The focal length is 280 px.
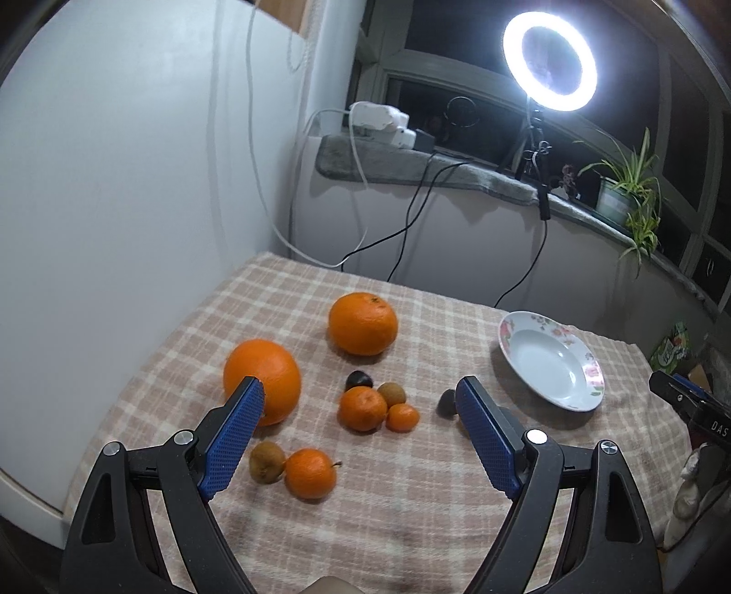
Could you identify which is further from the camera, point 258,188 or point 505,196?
point 505,196

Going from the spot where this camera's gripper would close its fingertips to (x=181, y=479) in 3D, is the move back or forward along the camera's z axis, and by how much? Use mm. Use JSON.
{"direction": "back", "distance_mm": 80}

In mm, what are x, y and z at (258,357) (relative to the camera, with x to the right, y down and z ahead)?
(-77, 41, 200)

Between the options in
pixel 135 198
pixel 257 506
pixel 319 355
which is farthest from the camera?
pixel 319 355

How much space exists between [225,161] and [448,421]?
391mm

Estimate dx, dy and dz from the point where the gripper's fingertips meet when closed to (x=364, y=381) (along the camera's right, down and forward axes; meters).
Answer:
(0.004, 0.036, 0.120)

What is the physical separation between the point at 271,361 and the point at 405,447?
132 mm

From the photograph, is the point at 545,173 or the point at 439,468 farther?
the point at 545,173

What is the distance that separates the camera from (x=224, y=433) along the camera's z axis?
0.242ft

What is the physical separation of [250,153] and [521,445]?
42.7 centimetres

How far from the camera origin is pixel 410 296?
407mm

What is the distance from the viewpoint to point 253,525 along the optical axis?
137mm

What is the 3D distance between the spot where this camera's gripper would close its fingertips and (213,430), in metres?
0.074

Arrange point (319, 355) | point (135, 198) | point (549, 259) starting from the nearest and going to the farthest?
point (135, 198), point (319, 355), point (549, 259)

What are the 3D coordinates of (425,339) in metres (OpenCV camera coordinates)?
(0.080, 0.044, 0.337)

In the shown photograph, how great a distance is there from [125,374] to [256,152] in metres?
0.343

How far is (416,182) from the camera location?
479 mm

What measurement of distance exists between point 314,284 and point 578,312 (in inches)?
25.22

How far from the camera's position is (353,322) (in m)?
0.274

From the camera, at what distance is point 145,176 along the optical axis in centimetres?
17.6

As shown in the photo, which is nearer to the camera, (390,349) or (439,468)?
(439,468)

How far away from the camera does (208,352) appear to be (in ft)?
0.854

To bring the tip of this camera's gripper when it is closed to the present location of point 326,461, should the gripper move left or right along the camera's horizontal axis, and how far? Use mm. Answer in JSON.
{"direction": "left", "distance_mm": 22}

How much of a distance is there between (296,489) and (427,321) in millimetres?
269

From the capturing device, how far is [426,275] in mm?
590

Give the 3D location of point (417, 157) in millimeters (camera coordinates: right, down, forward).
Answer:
(105, -267, 456)

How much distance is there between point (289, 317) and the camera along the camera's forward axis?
0.332m
